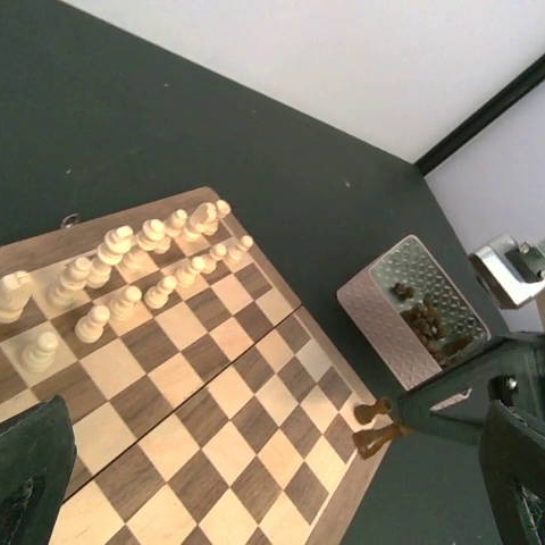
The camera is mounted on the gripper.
Ignoring left-right and up-down, how far ahead of the fingers along the tool axis is the board located at (211, 402)?
=> Approx. 16.1 cm.
Is the board located at (211, 402) further left than the gripper is? True or false?
=> True.
